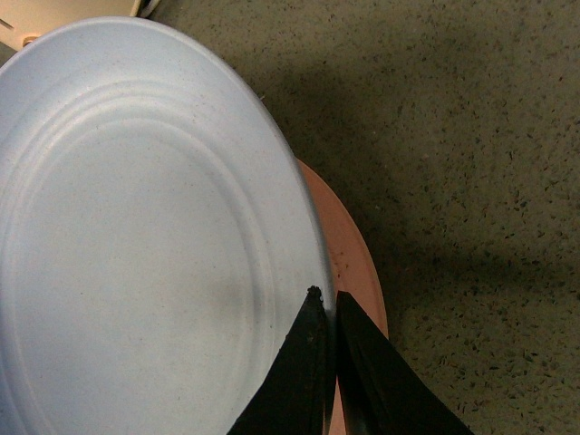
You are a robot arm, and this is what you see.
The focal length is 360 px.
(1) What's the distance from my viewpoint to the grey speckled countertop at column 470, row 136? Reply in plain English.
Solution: The camera is separated from the grey speckled countertop at column 470, row 136 by 18.3 cm.
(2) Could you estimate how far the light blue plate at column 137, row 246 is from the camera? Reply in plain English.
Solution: The camera depth at the light blue plate at column 137, row 246 is 14.6 cm.
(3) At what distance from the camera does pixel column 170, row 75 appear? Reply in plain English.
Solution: The distance from the camera to pixel column 170, row 75 is 13.4 cm.
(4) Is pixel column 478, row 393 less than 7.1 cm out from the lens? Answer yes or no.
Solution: no
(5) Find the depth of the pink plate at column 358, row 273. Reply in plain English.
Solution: The pink plate at column 358, row 273 lies at roughly 16.4 cm from the camera.
